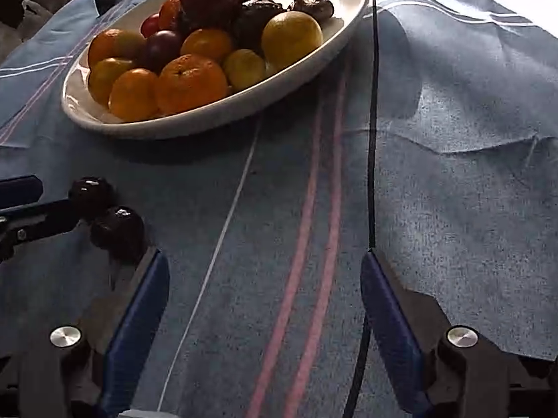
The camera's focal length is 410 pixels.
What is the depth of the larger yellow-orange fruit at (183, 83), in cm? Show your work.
Physical size ~ 4.2 cm
Endpoints: (156, 92), (222, 71)
Apparent size = sqrt((222 - 156)**2 + (92 - 71)**2) = 69 px
Depth = focal length * physical size / apparent size = 410 * 4.2 / 69 = 25.0 cm
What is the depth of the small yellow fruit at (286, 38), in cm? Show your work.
Physical size ~ 3.8 cm
Endpoints: (264, 52), (315, 21)
Apparent size = sqrt((315 - 264)**2 + (52 - 21)**2) = 60 px
Depth = focal length * physical size / apparent size = 410 * 3.8 / 60 = 26.0 cm
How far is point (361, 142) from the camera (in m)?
0.203
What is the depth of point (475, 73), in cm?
21.5
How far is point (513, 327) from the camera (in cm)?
11.7
